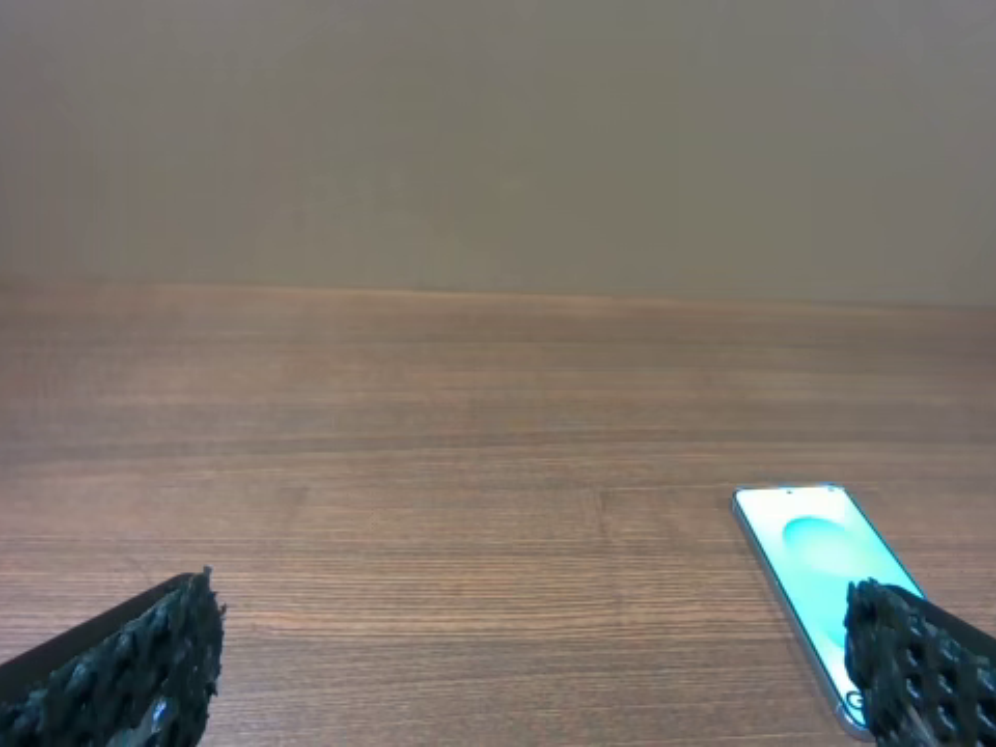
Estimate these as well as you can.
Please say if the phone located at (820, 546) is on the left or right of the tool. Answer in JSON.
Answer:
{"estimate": "right"}
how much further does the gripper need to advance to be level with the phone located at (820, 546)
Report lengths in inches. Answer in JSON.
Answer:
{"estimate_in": 8.0}
